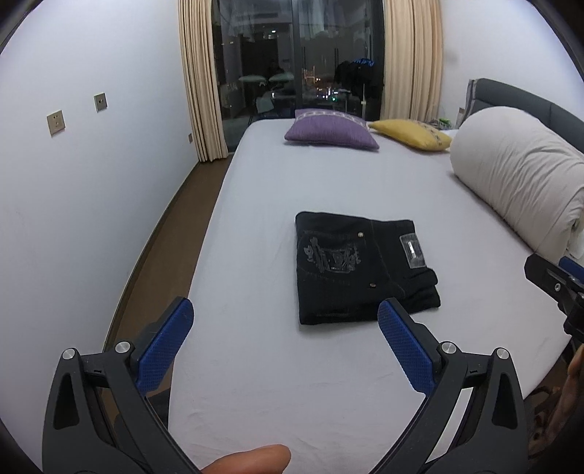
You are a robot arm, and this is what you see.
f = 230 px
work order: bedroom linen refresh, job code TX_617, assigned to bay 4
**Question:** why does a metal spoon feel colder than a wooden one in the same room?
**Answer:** metal conducts heat away from your hand faster than wood does.

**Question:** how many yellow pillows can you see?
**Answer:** just one

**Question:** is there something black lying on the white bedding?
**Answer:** yes, a folded black item is lying on it.

**Question:** Looking at this photo, would you say the surface at [392, 108] is nearer to the camera than the surface at [155, 154]? (Y/N)
**Answer:** N.

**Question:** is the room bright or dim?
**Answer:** bright

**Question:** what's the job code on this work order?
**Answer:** TX_617

